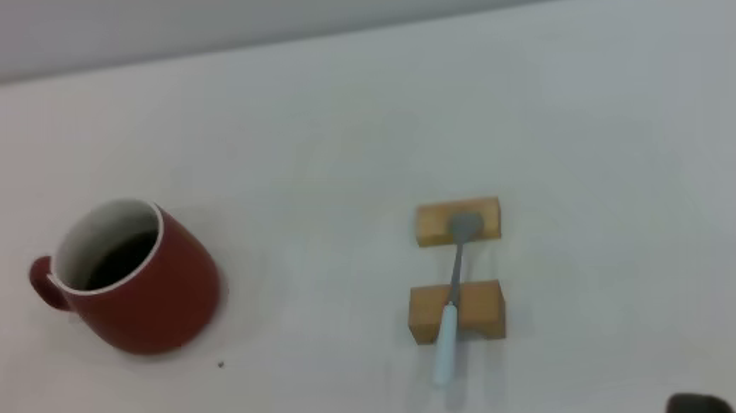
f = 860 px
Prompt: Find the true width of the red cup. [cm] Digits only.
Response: 11.1

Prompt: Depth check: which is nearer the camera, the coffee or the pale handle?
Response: pale handle

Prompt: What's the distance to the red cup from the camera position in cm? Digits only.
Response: 58.9

